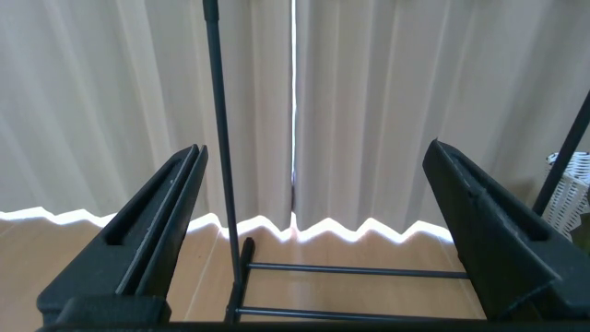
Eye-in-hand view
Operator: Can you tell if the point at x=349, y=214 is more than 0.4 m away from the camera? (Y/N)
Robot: Y
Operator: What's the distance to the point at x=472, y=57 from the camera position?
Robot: approx. 0.794 m
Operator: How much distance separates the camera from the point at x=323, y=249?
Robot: approx. 1.048 m
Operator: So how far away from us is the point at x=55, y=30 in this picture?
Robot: approx. 0.850 m
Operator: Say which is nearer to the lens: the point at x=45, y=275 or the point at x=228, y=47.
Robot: the point at x=228, y=47
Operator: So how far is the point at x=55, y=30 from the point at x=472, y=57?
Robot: approx. 1.150 m
